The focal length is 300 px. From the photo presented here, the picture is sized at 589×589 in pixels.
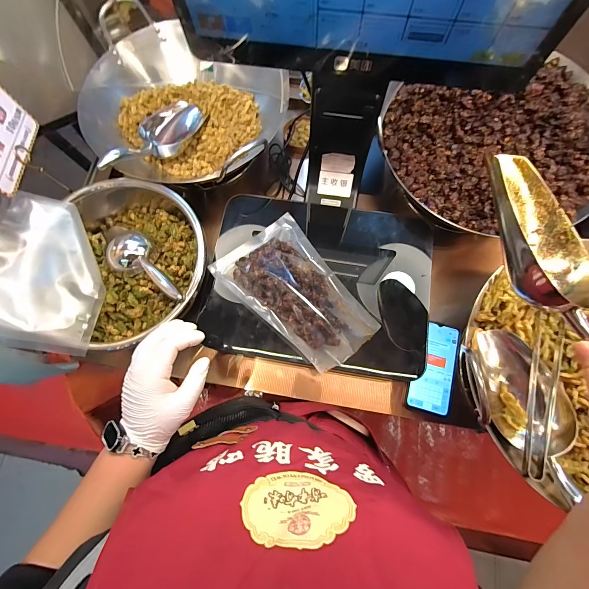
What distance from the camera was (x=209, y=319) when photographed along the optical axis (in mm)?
496

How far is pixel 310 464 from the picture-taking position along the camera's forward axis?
0.944 ft

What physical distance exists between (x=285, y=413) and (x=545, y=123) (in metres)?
0.607

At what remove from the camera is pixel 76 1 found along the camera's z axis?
19.52 inches

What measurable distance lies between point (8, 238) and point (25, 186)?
0.388m

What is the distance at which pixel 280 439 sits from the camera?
32.2 cm

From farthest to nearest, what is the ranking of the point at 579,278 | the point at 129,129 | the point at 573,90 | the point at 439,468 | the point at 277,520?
the point at 439,468 → the point at 129,129 → the point at 573,90 → the point at 579,278 → the point at 277,520

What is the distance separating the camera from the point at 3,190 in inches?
14.91

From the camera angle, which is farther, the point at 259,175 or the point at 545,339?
the point at 259,175

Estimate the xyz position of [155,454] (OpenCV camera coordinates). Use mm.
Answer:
(-154, 177, 335)

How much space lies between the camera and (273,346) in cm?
47.1

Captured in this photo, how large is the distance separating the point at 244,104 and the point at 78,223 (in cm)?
37.2

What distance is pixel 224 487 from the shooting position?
25.0cm

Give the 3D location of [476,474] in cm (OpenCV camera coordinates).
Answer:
(63.3, 62.6, 105.4)

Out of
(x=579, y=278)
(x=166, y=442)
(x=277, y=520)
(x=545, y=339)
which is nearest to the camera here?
(x=277, y=520)

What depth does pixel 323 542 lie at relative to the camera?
0.680ft

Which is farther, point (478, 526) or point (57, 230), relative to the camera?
point (478, 526)

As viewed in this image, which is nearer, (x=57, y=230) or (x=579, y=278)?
(x=579, y=278)

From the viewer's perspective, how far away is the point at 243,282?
47.8 centimetres

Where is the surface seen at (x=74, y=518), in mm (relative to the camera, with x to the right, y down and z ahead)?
(-216, 221, 299)

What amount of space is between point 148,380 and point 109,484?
4.26 inches

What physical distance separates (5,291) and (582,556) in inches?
26.97

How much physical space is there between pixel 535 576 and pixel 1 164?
2.404 ft
